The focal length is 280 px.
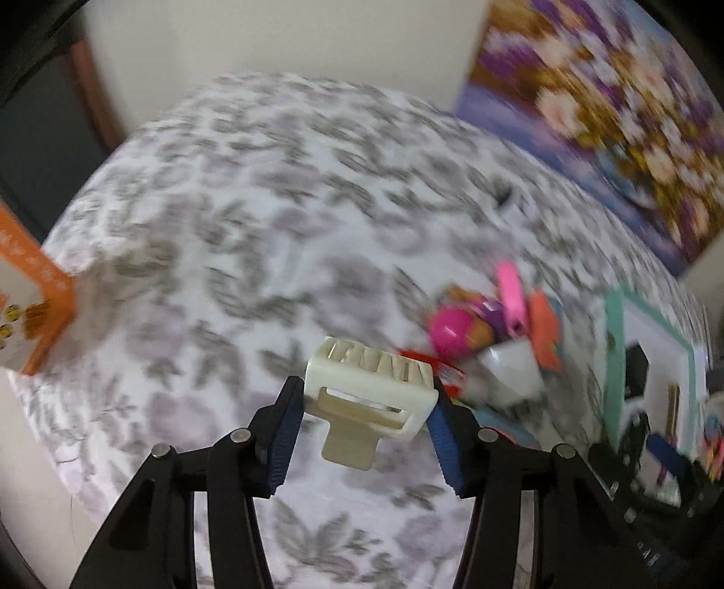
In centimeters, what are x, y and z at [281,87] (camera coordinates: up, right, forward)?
(37.7, -13.4, 34.1)

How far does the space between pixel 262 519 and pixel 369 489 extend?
0.260ft

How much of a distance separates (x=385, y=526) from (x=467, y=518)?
0.205 ft

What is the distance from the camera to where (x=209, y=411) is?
0.553 ft

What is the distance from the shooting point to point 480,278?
227mm

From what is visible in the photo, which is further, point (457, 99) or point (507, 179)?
point (457, 99)

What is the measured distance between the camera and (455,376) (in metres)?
0.175

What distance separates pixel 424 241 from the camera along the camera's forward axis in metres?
0.227

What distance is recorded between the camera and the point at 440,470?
16.8 centimetres

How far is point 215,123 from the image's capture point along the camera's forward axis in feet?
0.965

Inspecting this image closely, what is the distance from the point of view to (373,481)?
0.533 feet

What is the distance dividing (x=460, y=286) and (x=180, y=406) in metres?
0.242

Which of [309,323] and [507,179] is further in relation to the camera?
[507,179]

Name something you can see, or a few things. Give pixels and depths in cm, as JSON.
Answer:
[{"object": "pink ball", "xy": [452, 328], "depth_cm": 17.3}, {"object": "floral cloth", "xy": [235, 236], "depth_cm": 22.1}, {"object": "clip", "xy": [369, 394], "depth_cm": 10.0}]

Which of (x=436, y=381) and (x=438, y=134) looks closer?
(x=436, y=381)

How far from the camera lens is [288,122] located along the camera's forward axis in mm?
295

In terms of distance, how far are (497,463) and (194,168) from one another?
37.0 cm

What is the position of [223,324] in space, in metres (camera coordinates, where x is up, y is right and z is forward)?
(-0.010, -0.104, 0.193)
